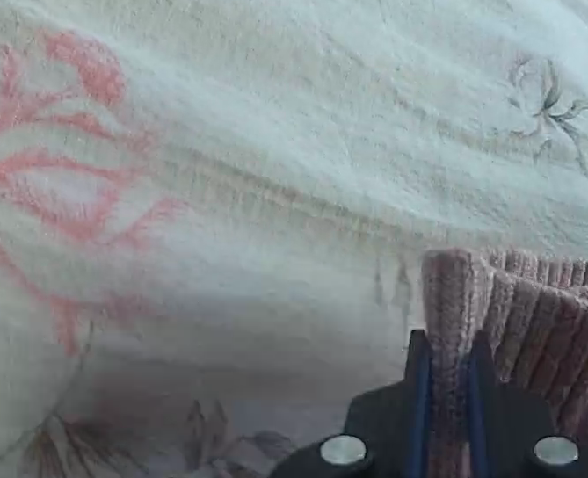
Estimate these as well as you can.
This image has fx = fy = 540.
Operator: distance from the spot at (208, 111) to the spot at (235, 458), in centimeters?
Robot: ~10.1 cm
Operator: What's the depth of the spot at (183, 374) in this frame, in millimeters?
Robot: Approximately 138 mm.
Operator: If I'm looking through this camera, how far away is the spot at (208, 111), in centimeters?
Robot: 16.2 cm.
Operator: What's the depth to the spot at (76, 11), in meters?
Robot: 0.135 m.
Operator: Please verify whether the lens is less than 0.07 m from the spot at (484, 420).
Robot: No.
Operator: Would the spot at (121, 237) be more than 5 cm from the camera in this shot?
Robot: Yes.
